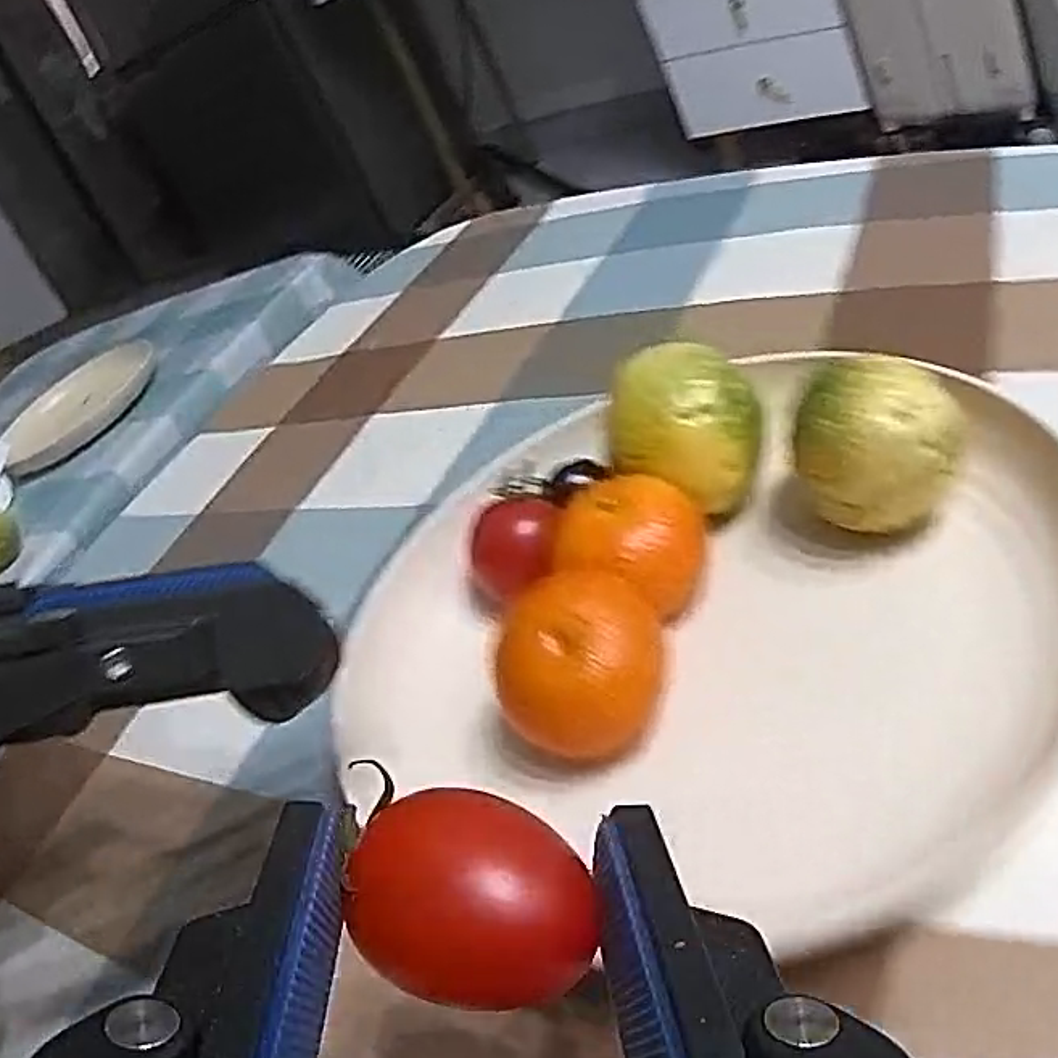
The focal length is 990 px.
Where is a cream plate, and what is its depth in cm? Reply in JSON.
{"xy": [110, 380], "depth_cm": 94.3}
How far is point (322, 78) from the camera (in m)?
1.87
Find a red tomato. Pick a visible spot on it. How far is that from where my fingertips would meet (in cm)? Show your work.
Where the fingertips would meet: at (471, 871), depth ~ 12.9 cm
Red tomato: at (467, 904), depth ~ 11.3 cm
Ahead = object depth - fingertip depth = 11.3 - 12.9 = -1.6 cm
Right of the fingertips ~ -0.1 cm
Down from the fingertips ~ 0.0 cm
Total distance = sqrt(ahead**2 + right**2 + down**2) = sqrt((-1.6)**2 + (-0.1)**2 + 0.0**2) = 1.6 cm
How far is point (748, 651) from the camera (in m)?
0.24
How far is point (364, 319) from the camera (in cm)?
54.6
